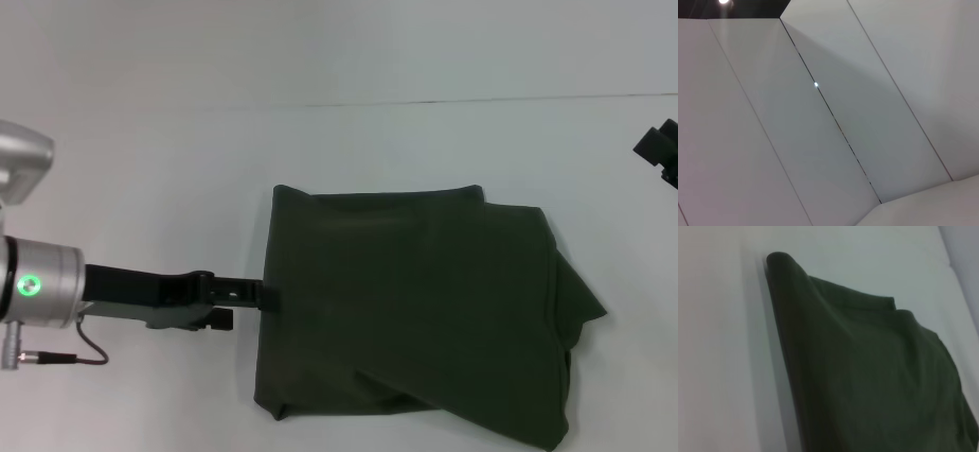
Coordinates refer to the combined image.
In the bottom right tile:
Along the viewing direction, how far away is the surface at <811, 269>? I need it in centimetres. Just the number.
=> 32.2
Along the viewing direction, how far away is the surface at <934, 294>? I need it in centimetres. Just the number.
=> 62.4
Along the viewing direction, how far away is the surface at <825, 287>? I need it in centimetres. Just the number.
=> 32.6
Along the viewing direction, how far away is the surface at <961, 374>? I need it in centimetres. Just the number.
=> 58.5
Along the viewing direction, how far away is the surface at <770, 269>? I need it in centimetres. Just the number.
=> 26.7
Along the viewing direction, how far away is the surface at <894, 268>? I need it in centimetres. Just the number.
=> 50.3
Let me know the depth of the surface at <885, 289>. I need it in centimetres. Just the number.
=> 45.0
